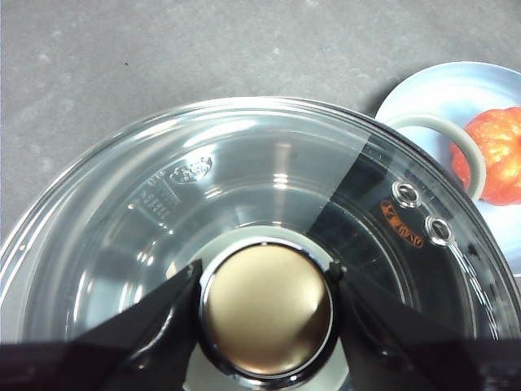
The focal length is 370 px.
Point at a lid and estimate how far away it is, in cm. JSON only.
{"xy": [203, 177], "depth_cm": 18.4}
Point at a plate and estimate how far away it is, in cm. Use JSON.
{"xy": [457, 91], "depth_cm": 37.1}
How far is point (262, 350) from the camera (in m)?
0.102
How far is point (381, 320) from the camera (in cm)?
8.7
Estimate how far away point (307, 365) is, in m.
0.102
